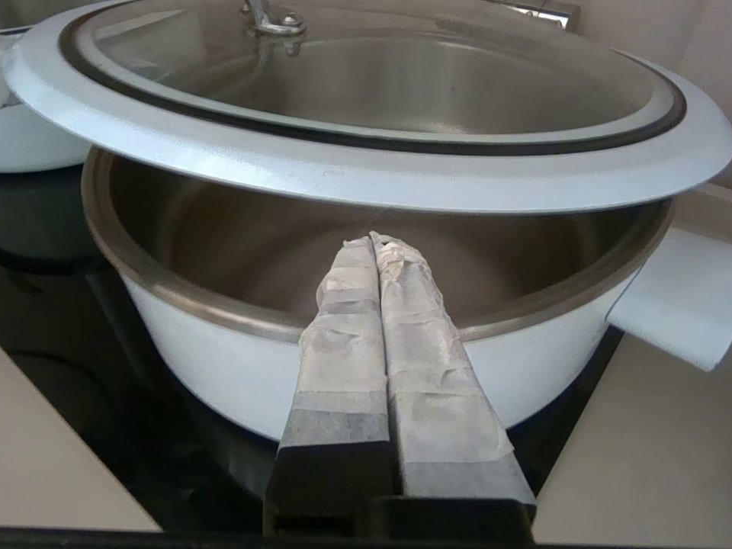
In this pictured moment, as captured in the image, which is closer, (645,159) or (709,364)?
(645,159)

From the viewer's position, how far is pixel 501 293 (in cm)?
32.8

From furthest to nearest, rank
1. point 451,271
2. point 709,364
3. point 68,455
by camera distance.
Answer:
point 451,271 → point 68,455 → point 709,364

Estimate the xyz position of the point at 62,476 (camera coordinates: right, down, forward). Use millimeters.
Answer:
(-161, 107, 246)

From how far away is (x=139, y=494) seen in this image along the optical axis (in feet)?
0.79

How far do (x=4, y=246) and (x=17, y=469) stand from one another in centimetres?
21.4

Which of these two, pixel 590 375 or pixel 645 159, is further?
pixel 590 375

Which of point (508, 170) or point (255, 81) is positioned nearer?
point (508, 170)

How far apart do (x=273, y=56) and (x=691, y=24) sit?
29.7cm

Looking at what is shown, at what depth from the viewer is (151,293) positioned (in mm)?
197

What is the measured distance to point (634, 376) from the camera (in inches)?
11.34

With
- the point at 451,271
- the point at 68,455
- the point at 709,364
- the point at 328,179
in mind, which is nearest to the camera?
the point at 328,179

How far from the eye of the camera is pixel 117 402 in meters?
0.28

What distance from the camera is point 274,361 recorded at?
0.641ft

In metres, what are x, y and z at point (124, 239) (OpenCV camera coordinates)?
(-0.110, -0.016, 0.215)

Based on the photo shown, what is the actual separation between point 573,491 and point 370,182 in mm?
194

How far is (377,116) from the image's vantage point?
406mm

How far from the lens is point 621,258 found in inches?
8.19

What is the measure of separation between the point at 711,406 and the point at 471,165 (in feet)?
0.75

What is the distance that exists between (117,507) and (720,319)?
29.3 cm

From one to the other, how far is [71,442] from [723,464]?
343 mm

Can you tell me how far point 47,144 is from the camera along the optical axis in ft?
1.40

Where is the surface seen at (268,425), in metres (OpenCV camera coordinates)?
(-0.049, 0.077, 0.243)
